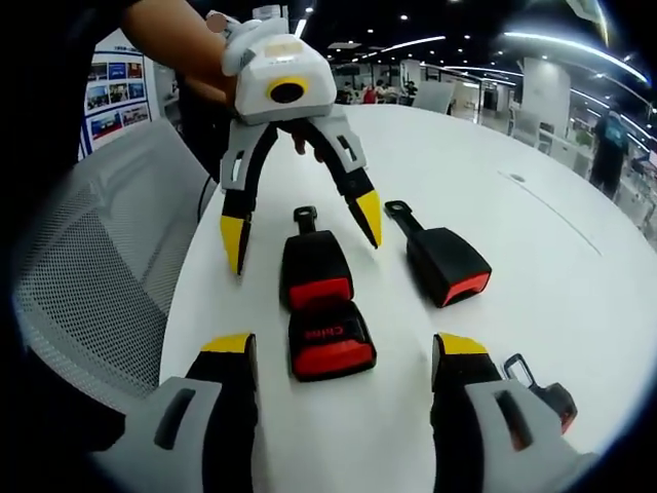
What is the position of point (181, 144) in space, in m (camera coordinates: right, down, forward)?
(-0.302, -0.191, 0.313)

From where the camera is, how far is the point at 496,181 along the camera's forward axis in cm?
34.4

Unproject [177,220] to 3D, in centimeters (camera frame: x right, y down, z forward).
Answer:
(-25.4, -3.5, 28.0)

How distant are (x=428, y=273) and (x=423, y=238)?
0.037 meters

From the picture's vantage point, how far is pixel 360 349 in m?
0.114

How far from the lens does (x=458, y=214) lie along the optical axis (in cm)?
26.0

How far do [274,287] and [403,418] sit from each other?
0.153m

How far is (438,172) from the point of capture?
1.221 feet

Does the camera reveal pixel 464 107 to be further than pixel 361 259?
Yes

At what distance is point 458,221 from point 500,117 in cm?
579.4

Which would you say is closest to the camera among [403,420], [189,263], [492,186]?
[403,420]

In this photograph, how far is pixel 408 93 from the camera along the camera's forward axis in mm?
3870

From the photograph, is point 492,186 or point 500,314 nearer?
point 500,314

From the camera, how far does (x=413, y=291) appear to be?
175 mm

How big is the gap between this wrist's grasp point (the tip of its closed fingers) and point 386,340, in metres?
0.039

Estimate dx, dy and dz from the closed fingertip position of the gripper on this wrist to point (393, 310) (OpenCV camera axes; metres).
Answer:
(0.042, -0.007, 0.037)

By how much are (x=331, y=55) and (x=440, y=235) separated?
6976 mm

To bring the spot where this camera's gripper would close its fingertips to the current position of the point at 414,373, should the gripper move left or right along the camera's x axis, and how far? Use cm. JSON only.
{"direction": "right", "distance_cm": 4.9}

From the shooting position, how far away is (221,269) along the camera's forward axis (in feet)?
0.699

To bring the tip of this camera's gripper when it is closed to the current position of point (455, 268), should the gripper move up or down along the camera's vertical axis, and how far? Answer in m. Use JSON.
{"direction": "up", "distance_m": 0.041}

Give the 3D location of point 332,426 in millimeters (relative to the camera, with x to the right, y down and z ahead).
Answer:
(-2, 113, 97)

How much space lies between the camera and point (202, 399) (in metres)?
0.049

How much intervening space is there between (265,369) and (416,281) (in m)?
0.144

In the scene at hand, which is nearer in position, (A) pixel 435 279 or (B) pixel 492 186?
(A) pixel 435 279

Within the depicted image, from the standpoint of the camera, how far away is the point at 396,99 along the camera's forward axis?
3.892 meters

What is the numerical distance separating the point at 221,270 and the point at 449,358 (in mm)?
222

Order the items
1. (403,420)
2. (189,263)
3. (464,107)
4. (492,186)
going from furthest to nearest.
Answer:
(464,107), (492,186), (189,263), (403,420)
